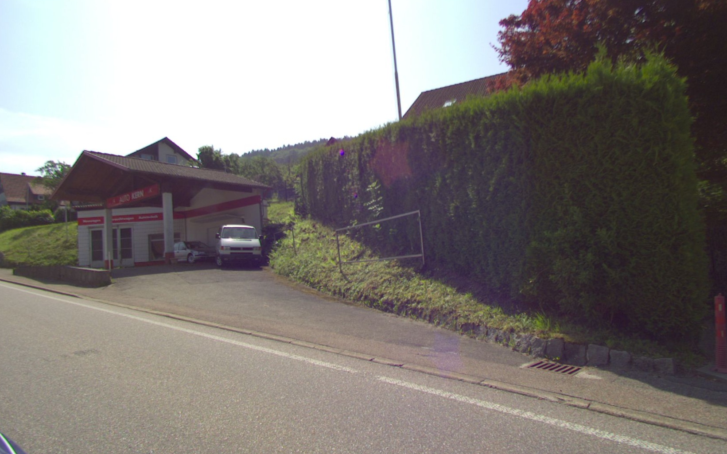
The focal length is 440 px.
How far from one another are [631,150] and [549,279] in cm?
191

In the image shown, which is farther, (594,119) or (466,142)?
(466,142)

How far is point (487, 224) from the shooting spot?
7053 millimetres

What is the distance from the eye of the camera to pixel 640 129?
5.47 metres

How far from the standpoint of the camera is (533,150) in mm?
6223

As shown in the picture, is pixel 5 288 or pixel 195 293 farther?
pixel 5 288

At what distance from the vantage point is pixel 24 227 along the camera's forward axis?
43315 millimetres

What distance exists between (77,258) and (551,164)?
34.3 meters

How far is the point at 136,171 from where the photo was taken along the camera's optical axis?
2001cm

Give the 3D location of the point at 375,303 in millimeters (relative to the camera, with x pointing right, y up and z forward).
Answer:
(272, -1670, 9886)

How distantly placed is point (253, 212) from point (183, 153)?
120 ft

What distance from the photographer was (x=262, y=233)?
955 inches

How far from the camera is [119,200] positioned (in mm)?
24580

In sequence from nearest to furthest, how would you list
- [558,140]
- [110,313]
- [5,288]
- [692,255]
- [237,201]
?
1. [692,255]
2. [558,140]
3. [110,313]
4. [5,288]
5. [237,201]

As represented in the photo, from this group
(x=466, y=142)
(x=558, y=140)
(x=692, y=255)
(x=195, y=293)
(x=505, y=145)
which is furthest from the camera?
(x=195, y=293)

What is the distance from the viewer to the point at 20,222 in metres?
43.2

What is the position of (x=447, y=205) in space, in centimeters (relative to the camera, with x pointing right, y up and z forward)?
(160, 40, 844)

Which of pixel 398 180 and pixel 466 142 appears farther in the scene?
pixel 398 180

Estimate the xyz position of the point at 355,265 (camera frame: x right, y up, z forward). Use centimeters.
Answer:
(-22, -110, 1292)

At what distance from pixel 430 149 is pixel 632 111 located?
13.3 feet

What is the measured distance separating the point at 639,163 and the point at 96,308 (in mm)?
11651

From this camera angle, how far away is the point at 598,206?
5.69 meters

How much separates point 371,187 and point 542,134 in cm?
575
